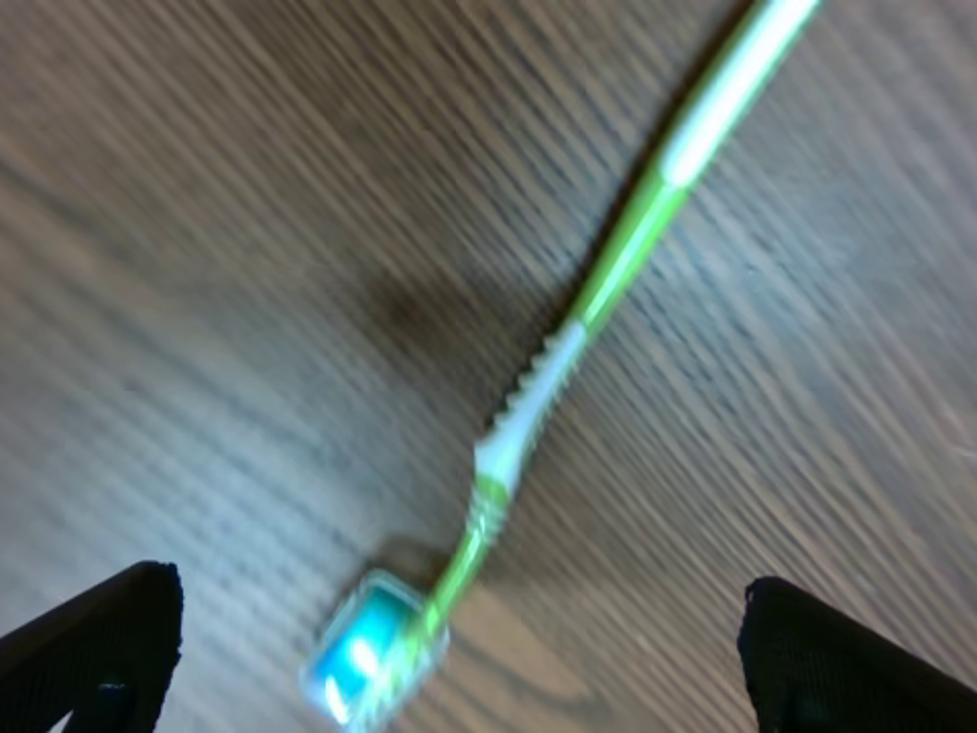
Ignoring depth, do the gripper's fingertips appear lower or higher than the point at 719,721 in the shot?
higher

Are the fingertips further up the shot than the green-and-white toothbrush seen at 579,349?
no

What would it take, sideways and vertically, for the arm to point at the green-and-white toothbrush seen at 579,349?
right by 26 mm and up by 16 mm

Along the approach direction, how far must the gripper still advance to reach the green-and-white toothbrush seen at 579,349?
about 53 mm

